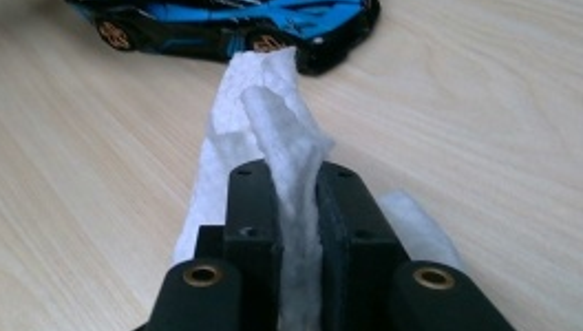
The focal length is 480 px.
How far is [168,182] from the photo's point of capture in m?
0.185

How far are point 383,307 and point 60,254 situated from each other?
0.144 m

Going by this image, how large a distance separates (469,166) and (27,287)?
0.534 feet

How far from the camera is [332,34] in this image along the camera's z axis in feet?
0.626

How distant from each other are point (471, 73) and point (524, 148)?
0.037m

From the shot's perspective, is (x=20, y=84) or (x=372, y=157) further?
(x=20, y=84)

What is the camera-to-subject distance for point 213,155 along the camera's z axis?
13.2cm

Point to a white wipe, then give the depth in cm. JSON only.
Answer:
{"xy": [261, 135], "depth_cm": 11.6}

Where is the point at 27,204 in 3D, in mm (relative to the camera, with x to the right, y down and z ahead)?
(-113, 17, 194)

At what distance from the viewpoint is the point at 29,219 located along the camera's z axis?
0.189 m

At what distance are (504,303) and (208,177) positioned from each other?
0.087 m

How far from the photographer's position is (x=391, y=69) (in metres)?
0.194

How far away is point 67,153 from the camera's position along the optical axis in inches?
8.14

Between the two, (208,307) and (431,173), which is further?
(431,173)

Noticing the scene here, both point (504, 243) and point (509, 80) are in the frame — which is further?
point (509, 80)

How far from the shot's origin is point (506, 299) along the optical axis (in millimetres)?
136

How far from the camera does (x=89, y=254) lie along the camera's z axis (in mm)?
173

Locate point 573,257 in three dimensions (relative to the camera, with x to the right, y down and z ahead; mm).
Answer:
(77, 25, 140)
